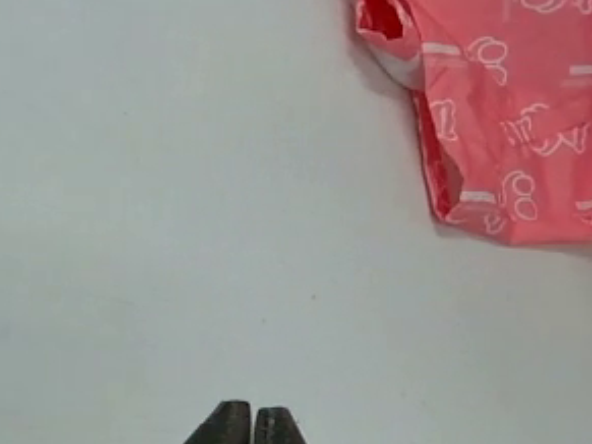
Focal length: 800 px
**Question:** What's the 3D distance point [375, 168] to point [70, 438]? Round it.
**Answer:** Close to 27 cm.

**Question:** Pick the farther one: point [375, 168] or point [15, 170].
**Answer:** Point [375, 168] is further.

**Question:** Point [277, 259] is how far from the camera? Round it.
**Answer:** Close to 42 cm.

**Question:** Which has the larger distance to the camera, point [70, 438] or point [218, 416]?
**Answer:** Point [70, 438].

**Question:** For this image, determine the depth of point [550, 379]. Round it.
**Answer:** Approximately 53 cm.

**Question:** how far away is point [560, 19] from the camera in this shot
Round it.
**Answer:** Close to 61 cm.

